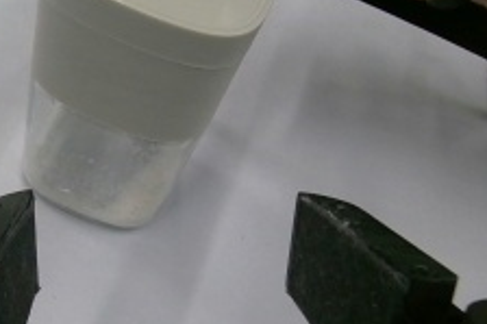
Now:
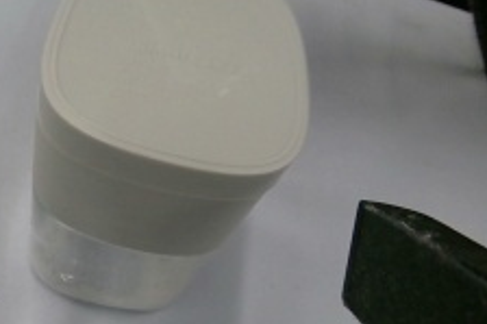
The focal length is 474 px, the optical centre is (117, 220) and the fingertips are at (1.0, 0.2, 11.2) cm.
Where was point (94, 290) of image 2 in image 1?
[81, 196]
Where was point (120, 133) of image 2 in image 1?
out of view
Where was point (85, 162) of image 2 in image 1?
[79, 17]
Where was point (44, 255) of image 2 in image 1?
[36, 154]
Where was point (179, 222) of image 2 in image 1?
[158, 92]
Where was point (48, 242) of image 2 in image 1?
[40, 135]
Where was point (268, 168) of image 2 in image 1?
[239, 31]
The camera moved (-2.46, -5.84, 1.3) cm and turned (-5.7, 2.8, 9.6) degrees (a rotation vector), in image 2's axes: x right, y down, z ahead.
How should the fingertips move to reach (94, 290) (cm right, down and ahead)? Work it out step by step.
In image 1: (81, 196)
Lens distortion: small
Without the rotation = (81, 196) rotated by (5.7, -2.8, -9.6) degrees = (50, 157)
Disparity in y = 157 - 290 = -133 px
Pixels from centre = 157 - 220 = -63 px
Depth = (focal length · move down - pixels from centre · move ahead) / disparity = (474 · (-5.84) - (-63) · 1.3) / (-133) = (-2768.16 - (-81.9)) / (-133) = -2686.26 / (-133) = 20.2 cm
Right of the camera = (x - centre x) · depth / focal length = (94 - 117) · 20.2 / 474 = -1.0 cm
Down from the camera = (y - centre y) · depth / focal length = (290 - 220) · 20.2 / 474 = 3.0 cm
Offset = (right, down, depth) - fingertips = (-1.0, 3.0, 20.2) - (1.0, 0.2, 11.2) = (-2.0, 2.8, 9.0) cm
Between the fingers? no
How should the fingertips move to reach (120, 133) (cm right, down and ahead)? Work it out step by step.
In image 1: out of view, so can't triangulate
Depth by eye ≈ 11.8 cm
Right of the camera = (x - centre x) · depth / focal length = (120 - 117) · 11.8 / 474 = 0.1 cm
Down from the camera = (y - centre y) · depth / focal length = (133 - 220) · 11.8 / 474 = -2.2 cm
Offset = (right, down, depth) - fingertips = (0.1, -2.2, 11.8) - (1.0, 0.2, 11.2) = (-0.9, -2.4, 0.6) cm
Between the fingers? no
